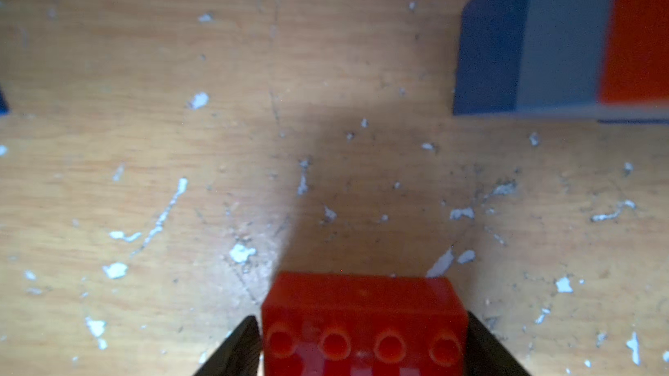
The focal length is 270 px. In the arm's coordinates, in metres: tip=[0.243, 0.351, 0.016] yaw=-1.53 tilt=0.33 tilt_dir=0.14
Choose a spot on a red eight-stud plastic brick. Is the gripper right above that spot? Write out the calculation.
Red eight-stud plastic brick: at (364, 339)
Spot straight below the gripper: (353, 329)
Offset right in the image: about 0.003 m
Offset up in the image: about 0.006 m (as if seen from straight overhead; perspective puts the point's pixel below the landing spot)
Image right, in the arm's axes = (cos(yaw), sin(yaw)) = (cos(-1.53), sin(-1.53)) = (0.041, -0.999)
Image up, in the arm's axes = (-sin(yaw), cos(yaw)) = (0.999, 0.041)
Move = offset right * image right + offset up * image up = 0.003 * (0.041, -0.999) + 0.006 * (0.999, 0.041) = (0.006, -0.003) m
Target = tip + move = (0.243, 0.351) + (0.006, -0.003) = (0.249, 0.348) m
Length of the move = sqrt(0.006^2 + (-0.003)^2) = 0.007 m
Lined up (within 0.02 m)? 0.007 < 0.02, so yes
